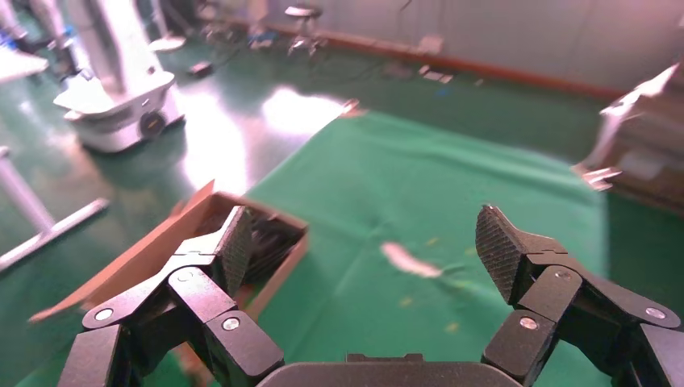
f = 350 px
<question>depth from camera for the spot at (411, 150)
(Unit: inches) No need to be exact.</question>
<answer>Its depth is about 29 inches.</answer>
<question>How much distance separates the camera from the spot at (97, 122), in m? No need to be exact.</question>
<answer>Maybe 2.06 meters.</answer>
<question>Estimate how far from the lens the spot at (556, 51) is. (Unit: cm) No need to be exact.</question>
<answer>263 centimeters from the camera.</answer>
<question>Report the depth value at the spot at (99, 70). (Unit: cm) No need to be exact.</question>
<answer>Around 207 centimeters.</answer>
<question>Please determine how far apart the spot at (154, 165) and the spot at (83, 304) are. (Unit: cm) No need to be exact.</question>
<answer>About 195 centimeters, straight-line.</answer>
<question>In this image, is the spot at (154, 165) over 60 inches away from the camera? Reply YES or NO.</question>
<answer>YES</answer>
